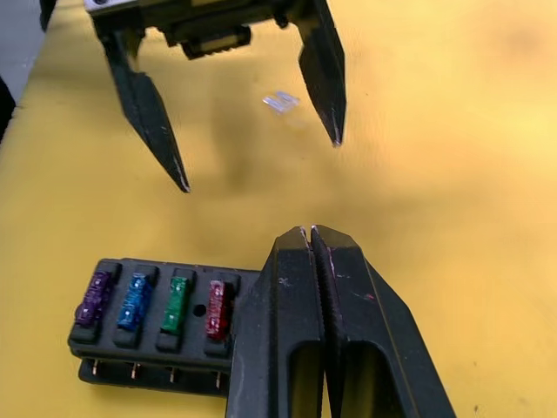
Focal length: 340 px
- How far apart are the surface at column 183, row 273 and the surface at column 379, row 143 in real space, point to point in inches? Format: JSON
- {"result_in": 5}
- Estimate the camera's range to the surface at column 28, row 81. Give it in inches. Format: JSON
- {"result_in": 10}
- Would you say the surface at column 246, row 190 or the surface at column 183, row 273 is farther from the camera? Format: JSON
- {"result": "surface at column 246, row 190"}
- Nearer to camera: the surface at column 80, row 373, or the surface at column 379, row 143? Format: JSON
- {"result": "surface at column 80, row 373"}
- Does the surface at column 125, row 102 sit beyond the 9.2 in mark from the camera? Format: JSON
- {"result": false}
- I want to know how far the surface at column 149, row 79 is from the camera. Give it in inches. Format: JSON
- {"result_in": 6}
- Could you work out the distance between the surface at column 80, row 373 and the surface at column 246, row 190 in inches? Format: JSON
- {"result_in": 4}
